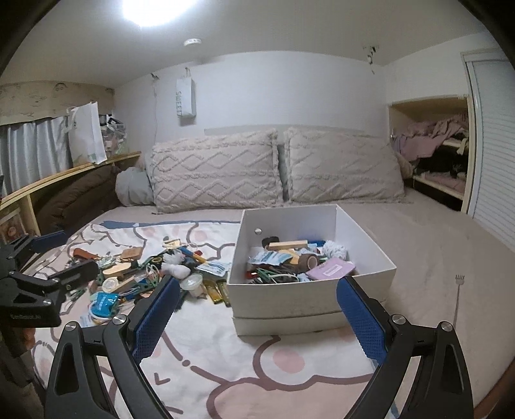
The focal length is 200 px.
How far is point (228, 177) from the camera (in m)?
0.908
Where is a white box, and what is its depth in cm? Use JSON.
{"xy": [297, 307], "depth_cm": 26.7}
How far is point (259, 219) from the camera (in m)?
0.543
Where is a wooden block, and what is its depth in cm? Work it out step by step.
Position in the image: (301, 243)
Edges: (267, 247), (307, 244)
Apparent size = √((307 - 267)² + (247 - 244)²) = 40 px
True size ≈ 10.1 cm
Depth = focal length · true size / apparent size = 200 · 10.1 / 40 = 50.5 cm
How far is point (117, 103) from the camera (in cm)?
113.0
